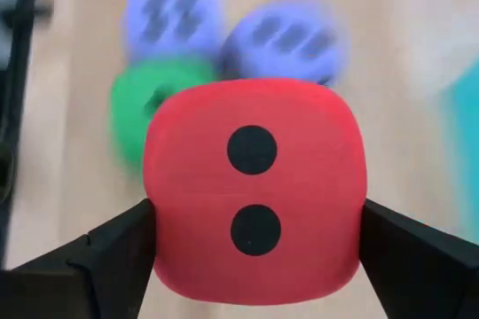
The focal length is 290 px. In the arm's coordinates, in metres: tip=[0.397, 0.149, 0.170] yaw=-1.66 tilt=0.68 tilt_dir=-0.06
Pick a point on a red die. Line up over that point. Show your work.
Red die: pixel (255, 190)
Where the gripper would land: (253, 208)
Offset right in the image ≈ -0.001 m
Offset up in the image ≈ 0.002 m
Image right, in the arm's axes = (cos(yaw), sin(yaw)) = (cos(-1.66), sin(-1.66)) = (-0.089, -0.996)
Image up, in the arm's axes = (-sin(yaw), cos(yaw)) = (0.996, -0.089)
Move = offset right × image right + offset up × image up = -0.001 × (-0.089, -0.996) + 0.002 × (0.996, -0.089) = (0.002, 0.001) m
Target = tip + move = (0.397, 0.149) + (0.002, 0.001) = (0.399, 0.150) m
Length of the move = √(0.002² + 0.001²) = 0.002 m
Lined up to begin with (within 0.02 m)? 0.002 < 0.02, so yes
